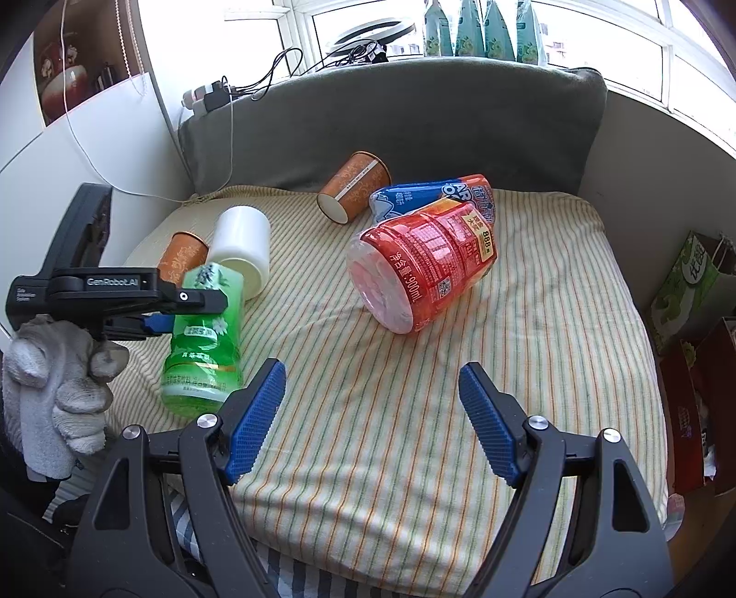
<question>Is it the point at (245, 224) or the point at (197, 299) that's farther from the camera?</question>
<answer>the point at (245, 224)</answer>
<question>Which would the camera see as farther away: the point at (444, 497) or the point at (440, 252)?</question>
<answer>the point at (440, 252)</answer>
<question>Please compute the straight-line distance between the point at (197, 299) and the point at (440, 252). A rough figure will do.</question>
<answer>7 in</answer>
